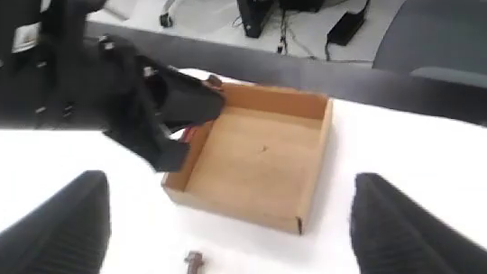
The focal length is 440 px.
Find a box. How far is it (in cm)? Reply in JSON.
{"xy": [234, 209], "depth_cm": 44.8}
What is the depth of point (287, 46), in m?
1.699
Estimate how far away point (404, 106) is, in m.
0.532
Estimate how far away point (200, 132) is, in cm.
53.4
